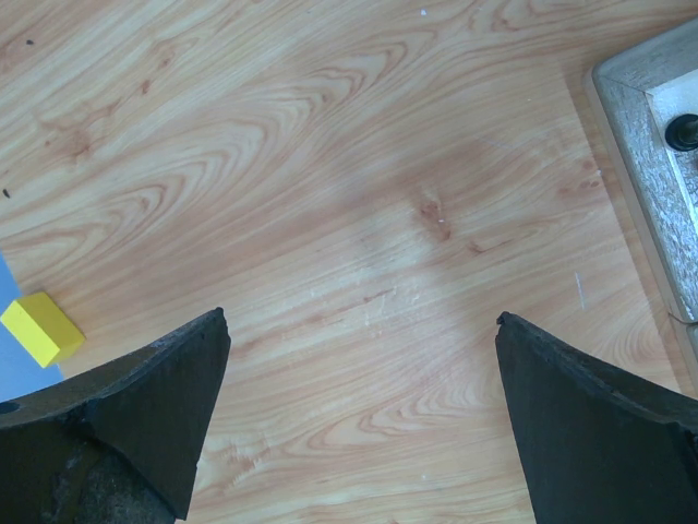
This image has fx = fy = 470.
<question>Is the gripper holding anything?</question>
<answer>No, there is nothing between its jaws.</answer>
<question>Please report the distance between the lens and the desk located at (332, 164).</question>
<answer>Looks like 29.6cm.</answer>
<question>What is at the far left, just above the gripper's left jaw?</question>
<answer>A yellow block</answer>
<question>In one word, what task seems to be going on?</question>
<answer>Grasping</answer>
